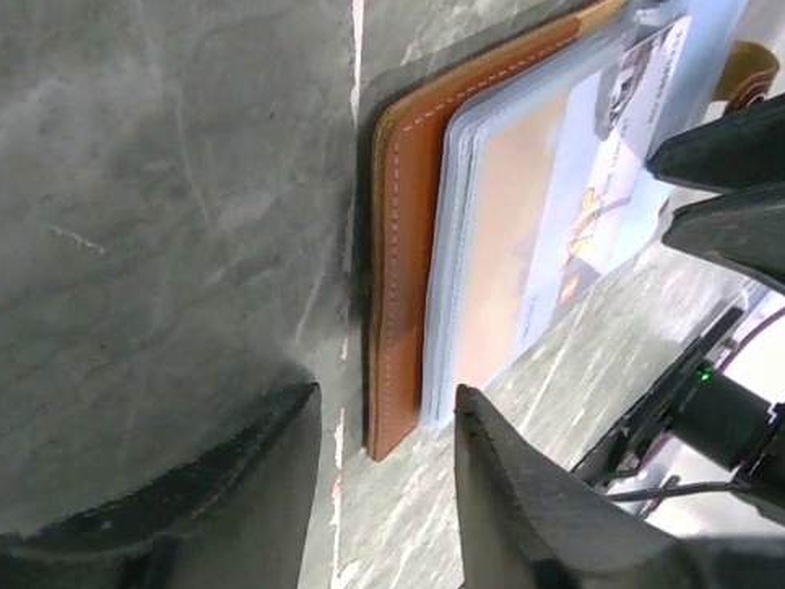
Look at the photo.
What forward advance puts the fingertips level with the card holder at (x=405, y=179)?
1.8 cm
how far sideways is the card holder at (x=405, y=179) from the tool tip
right: 0.5 cm
